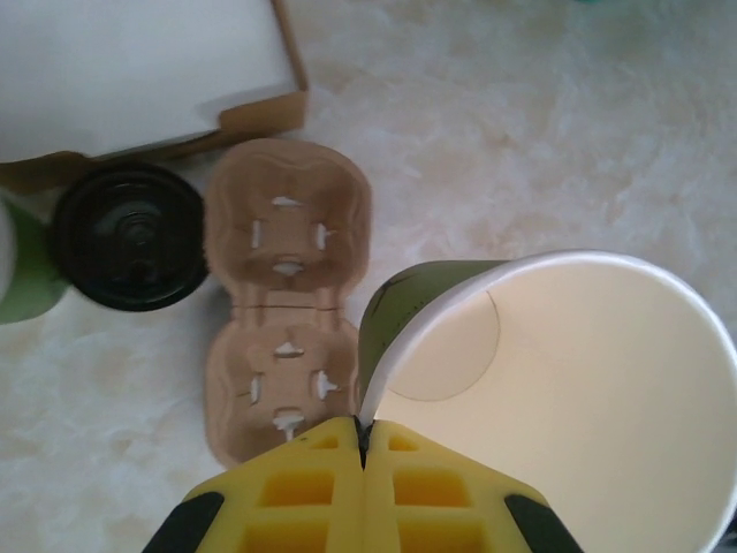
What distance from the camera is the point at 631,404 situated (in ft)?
0.411

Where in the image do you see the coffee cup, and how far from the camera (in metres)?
[33,274], 0.238 metres

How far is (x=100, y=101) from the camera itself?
0.289m

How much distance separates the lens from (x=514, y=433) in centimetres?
15.5

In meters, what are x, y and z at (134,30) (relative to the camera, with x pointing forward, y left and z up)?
(0.297, 0.150, 0.165)

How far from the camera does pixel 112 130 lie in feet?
0.947

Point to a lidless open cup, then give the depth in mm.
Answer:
(553, 403), 148 mm

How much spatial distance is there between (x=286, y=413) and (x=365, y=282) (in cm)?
10.9

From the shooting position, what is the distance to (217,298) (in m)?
0.320

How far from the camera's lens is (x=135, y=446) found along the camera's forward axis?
0.301 meters

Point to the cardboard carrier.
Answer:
(286, 300)

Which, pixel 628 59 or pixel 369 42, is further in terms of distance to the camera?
pixel 628 59

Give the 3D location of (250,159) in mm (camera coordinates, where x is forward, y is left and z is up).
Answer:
(292, 71, 78)

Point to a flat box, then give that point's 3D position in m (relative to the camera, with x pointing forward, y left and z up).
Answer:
(128,69), at (0.294, 0.152, 0.138)

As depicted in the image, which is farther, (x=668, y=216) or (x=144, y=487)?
(x=668, y=216)

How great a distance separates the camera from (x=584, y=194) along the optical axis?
0.383 metres

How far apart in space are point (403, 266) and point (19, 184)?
0.264 meters

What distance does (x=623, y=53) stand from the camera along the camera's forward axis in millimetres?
406

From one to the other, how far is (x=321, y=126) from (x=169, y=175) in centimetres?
12.4

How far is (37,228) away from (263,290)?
0.130 metres

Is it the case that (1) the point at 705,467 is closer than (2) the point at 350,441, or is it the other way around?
(2) the point at 350,441
